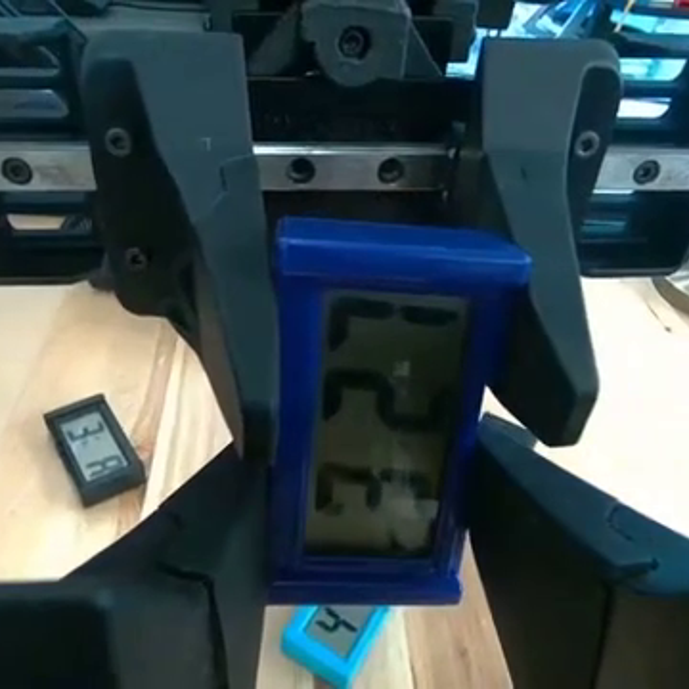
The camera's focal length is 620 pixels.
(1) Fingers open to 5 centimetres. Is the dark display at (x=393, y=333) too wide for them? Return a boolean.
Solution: False
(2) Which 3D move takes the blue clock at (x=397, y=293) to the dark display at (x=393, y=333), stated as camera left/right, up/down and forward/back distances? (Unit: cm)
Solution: 0.0 centimetres to the left, 0.5 centimetres down and 0.2 centimetres forward
